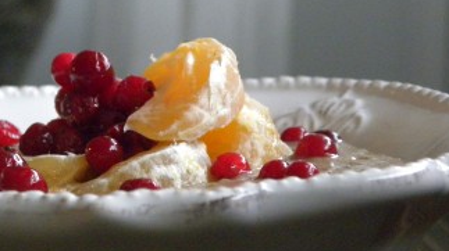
* **measured distance the red lingonberry near (21, 180) to the orange citrus wedge near (191, 92):** 51 millimeters.
* **the orange citrus wedge near (191, 92) grasp width:** 23 millimeters.
* **camera-to-orange citrus wedge near (191, 92) distance:** 379 millimeters.
* **viewer distance to the red lingonberry near (21, 180):** 355 millimeters.
